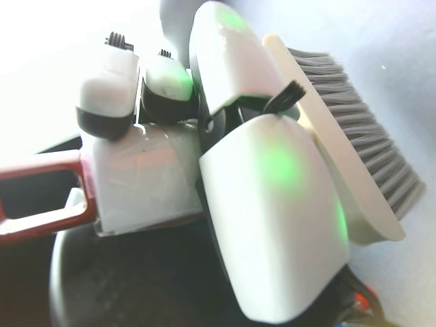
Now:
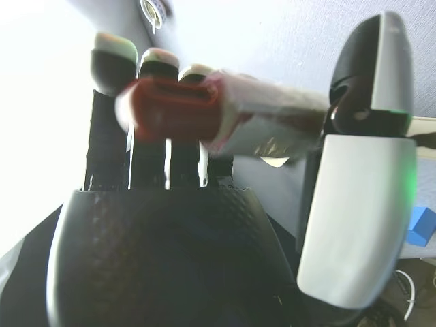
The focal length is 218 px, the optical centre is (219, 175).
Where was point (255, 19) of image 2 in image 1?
[409, 12]
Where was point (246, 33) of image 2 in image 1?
[377, 25]
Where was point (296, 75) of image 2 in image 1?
[419, 110]
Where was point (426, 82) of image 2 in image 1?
out of view
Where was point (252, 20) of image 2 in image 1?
[401, 11]
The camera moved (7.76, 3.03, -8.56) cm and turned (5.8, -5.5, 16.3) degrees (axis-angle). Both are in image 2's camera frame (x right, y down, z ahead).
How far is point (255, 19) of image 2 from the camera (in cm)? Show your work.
Match in image 1: (409, 12)
Lens distortion: too large to triangulate
Depth ≈ 23.5 cm
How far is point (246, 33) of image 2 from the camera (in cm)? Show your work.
Match in image 1: (377, 25)
Lens distortion: too large to triangulate
Depth ≈ 25.8 cm
